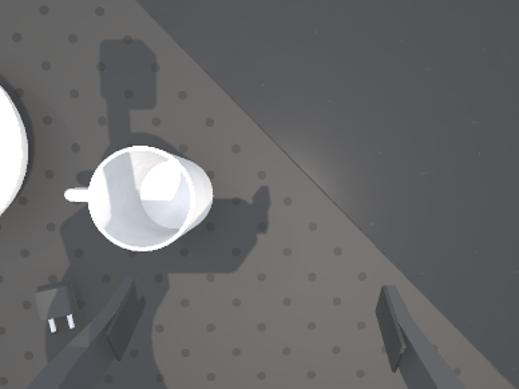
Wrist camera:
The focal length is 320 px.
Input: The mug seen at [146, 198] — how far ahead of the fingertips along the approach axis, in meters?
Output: 0.174 meters more.
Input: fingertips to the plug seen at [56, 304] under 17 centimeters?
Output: nope
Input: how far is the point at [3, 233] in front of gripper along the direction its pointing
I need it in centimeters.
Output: About 14.7 centimeters.
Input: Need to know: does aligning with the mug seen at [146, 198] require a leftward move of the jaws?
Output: yep
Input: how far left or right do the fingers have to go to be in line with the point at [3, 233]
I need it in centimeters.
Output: Around 27.6 centimeters left.
